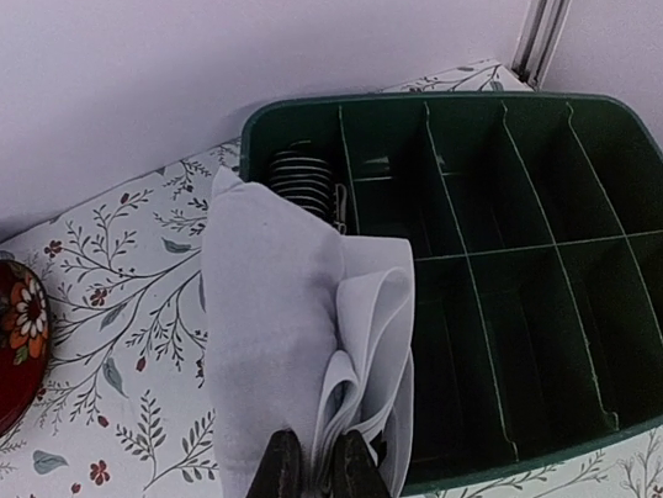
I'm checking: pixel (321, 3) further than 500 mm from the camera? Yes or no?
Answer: No
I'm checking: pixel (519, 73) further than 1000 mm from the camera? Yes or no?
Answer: No
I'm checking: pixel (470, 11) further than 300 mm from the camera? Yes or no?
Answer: Yes
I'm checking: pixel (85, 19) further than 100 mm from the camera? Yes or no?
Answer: Yes
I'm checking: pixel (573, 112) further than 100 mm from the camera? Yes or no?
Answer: Yes
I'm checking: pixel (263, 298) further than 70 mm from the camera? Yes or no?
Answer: Yes
